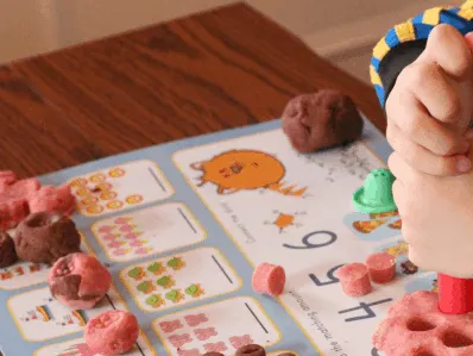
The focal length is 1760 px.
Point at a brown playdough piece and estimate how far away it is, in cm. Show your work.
Pixel: (321, 120)
Edge pixels: (283, 124), (360, 117)
Apparent span = sqrt((360 - 283)**2 + (124 - 117)**2) = 77 px
Actual span ~ 5.3 cm
Distance = focal length * actual span / apparent span = 1760 * 5.3 / 77 = 121.1 cm
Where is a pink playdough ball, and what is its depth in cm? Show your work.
Pixel: (79, 280)
Edge pixels: (49, 275), (109, 286)
Apparent span = sqrt((109 - 49)**2 + (286 - 275)**2) = 61 px
Actual span ~ 3.7 cm
Distance = focal length * actual span / apparent span = 1760 * 3.7 / 61 = 106.8 cm
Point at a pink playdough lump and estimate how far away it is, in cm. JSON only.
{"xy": [466, 338], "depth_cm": 100.2}
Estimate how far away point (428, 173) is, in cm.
94.4
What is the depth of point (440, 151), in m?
0.93
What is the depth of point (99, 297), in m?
1.06
